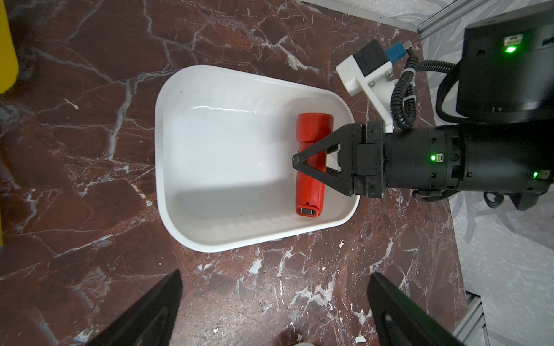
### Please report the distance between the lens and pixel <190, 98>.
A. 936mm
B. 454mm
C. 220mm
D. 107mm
C

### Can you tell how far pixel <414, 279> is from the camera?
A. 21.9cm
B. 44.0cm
B

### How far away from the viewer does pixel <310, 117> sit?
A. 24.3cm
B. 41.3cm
A

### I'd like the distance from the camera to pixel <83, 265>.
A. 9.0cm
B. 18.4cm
B

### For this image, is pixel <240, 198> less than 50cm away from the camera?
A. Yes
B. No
A

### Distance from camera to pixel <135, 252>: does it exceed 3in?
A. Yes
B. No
A

